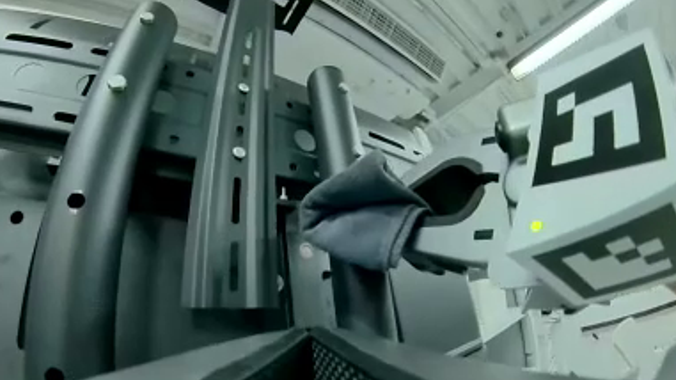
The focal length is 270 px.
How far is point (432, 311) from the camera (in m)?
0.406
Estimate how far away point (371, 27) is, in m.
1.328
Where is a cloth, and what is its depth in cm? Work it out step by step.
Position in the image: (362, 217)
Endpoints: (328, 179), (398, 258)
Span in the image = √((398 - 328)² + (258 - 179)²) = 106 px
Actual span ≈ 6.6 cm
Depth = focal length × actual span / span in the image = 270 × 6.6 / 106 = 16.8 cm
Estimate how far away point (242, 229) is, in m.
0.215
